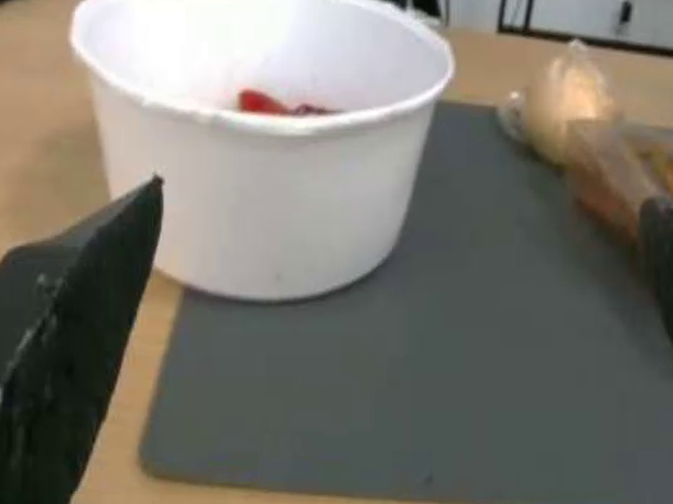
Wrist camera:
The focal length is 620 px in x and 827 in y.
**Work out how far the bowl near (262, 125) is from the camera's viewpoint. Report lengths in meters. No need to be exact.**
The camera is 0.29 meters from the bowl near (262, 125).

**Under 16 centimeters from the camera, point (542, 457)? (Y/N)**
N

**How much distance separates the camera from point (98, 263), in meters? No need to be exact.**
Roughly 0.10 meters from the viewpoint.

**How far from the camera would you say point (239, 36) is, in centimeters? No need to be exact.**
Approximately 48 centimeters.

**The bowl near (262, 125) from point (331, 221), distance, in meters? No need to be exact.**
roughly 0.07 meters

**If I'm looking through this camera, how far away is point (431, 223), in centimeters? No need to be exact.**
About 44 centimeters.

